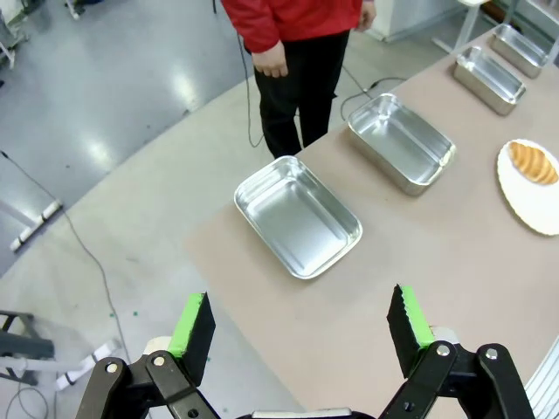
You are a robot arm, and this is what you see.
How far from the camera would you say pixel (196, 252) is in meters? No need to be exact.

about 0.51 metres

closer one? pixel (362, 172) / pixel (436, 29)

pixel (362, 172)

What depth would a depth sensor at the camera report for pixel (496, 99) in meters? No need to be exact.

about 0.56 metres

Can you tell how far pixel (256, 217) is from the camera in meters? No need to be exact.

about 0.53 metres

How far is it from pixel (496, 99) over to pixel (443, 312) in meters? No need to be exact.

about 0.49 metres

